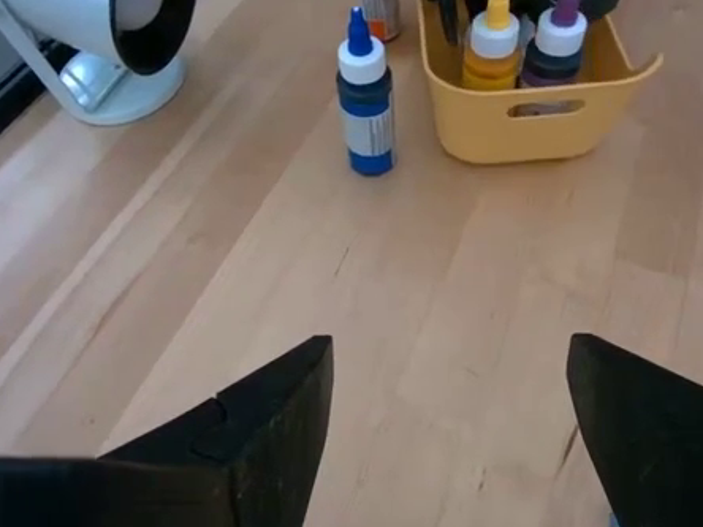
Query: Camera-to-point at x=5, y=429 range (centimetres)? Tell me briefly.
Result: Somewhere near 30.8cm.
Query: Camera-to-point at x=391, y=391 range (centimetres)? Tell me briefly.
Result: Somewhere near 29.0cm.
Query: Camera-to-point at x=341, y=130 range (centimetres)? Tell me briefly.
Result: Somewhere near 39.7cm.
